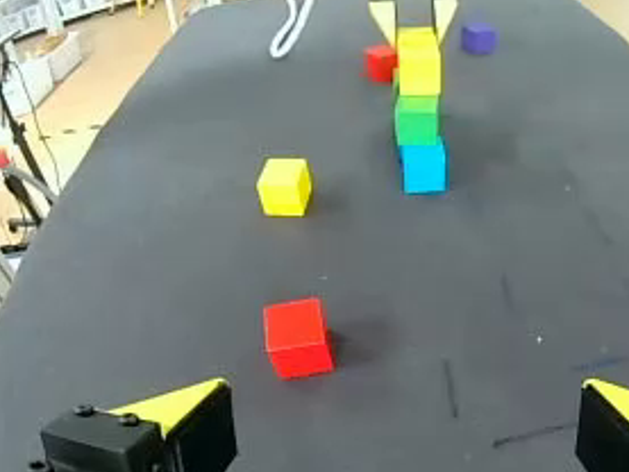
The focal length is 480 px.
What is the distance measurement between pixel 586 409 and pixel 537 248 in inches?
8.96

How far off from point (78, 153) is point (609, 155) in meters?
2.335

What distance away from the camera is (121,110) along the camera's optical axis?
54.9 cm

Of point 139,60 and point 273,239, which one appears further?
point 139,60

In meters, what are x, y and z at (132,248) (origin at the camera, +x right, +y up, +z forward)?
(-0.144, -0.010, 0.360)

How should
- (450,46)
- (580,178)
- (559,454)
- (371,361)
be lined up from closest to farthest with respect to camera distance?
(559,454) < (371,361) < (580,178) < (450,46)

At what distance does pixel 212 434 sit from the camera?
0.322 ft

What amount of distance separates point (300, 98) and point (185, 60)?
9.76 inches

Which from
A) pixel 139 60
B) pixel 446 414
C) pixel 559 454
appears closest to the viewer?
pixel 559 454

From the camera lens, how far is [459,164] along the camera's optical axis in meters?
0.370

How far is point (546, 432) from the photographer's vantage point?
0.677 feet

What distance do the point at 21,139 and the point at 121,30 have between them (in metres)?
2.651

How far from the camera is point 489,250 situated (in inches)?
11.84

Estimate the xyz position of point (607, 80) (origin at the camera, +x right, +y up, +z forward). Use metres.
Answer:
(0.321, 0.177, 0.444)

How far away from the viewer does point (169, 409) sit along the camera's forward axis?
91 mm

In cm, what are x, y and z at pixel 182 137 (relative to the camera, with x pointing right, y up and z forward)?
(-13.7, 9.7, 47.1)

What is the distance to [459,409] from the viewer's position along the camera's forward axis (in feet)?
0.744

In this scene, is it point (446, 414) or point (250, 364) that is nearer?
point (446, 414)

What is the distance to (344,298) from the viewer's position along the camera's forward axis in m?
0.294

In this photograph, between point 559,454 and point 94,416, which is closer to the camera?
point 94,416

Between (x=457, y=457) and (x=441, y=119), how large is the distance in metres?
0.310

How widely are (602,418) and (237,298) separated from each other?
253 millimetres

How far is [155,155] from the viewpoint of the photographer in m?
0.455
